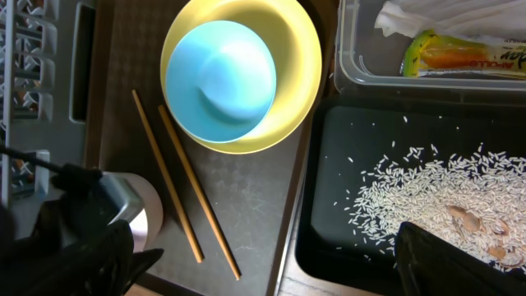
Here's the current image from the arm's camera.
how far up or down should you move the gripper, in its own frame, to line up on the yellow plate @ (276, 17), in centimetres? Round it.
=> You'd move 8 centimetres up.
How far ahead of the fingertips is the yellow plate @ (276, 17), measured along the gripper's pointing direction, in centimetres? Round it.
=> About 25 centimetres.
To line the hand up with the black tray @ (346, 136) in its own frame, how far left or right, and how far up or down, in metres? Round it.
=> It's 0.09 metres right and 0.04 metres down in the gripper's frame.
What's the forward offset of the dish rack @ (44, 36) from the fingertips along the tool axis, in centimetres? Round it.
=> I'd say 25 centimetres.
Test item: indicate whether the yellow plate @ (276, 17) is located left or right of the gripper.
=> right
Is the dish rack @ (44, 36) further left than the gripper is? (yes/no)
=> yes
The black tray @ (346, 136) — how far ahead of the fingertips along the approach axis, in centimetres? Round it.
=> I'd say 19 centimetres.
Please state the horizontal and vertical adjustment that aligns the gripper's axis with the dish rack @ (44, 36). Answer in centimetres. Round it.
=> Aligning the claw with the dish rack @ (44, 36) in the gripper frame takes 25 centimetres left and 6 centimetres up.
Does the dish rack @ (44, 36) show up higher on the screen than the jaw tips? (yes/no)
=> Yes.
